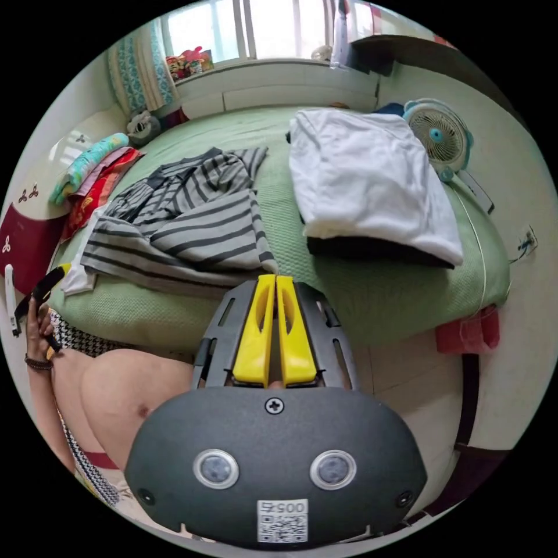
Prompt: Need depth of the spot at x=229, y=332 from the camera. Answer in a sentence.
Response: Along the camera's viewing axis, the spot at x=229, y=332 is 0.075 m out.

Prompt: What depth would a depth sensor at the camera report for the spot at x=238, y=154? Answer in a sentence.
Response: Looking through the camera, the spot at x=238, y=154 is about 0.312 m away.

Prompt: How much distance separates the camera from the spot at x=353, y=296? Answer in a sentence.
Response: From where the picture was taken, the spot at x=353, y=296 is about 0.186 m away.

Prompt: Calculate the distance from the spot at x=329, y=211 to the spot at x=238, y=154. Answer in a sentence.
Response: The estimated distance from the spot at x=238, y=154 to the spot at x=329, y=211 is 0.358 m.

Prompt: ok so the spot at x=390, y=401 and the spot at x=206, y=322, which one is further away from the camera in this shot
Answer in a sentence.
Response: Of the two, the spot at x=390, y=401 and the spot at x=206, y=322, the farther is the spot at x=390, y=401.

